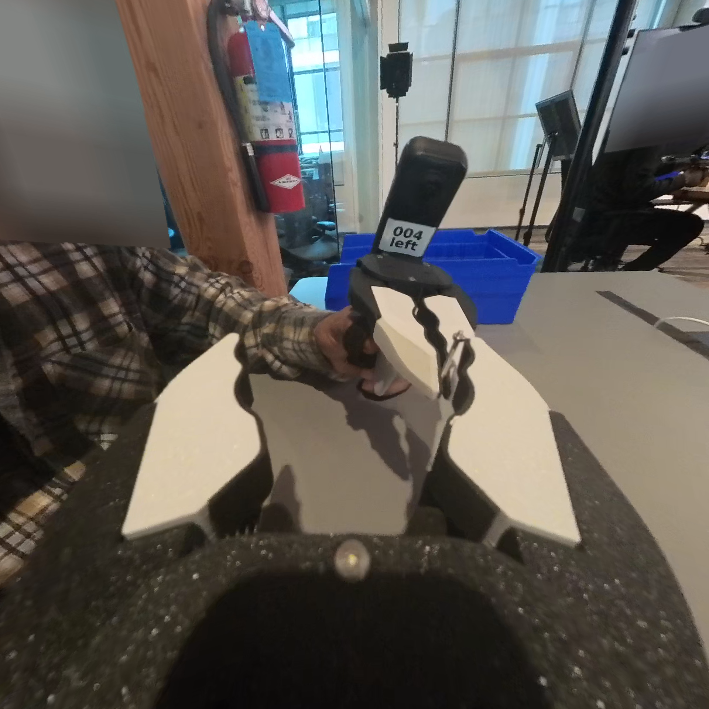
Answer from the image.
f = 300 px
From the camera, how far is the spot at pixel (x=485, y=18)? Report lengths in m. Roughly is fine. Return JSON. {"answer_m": 3.59}
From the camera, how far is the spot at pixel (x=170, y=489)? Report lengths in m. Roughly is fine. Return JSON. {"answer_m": 0.06}
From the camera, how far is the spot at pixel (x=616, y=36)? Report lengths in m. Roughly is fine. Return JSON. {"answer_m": 0.83}
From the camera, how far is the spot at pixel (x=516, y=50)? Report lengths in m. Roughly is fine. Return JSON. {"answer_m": 3.70}
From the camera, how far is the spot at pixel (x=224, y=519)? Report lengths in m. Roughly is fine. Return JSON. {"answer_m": 0.06}
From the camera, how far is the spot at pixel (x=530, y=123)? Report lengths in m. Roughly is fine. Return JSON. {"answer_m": 4.07}
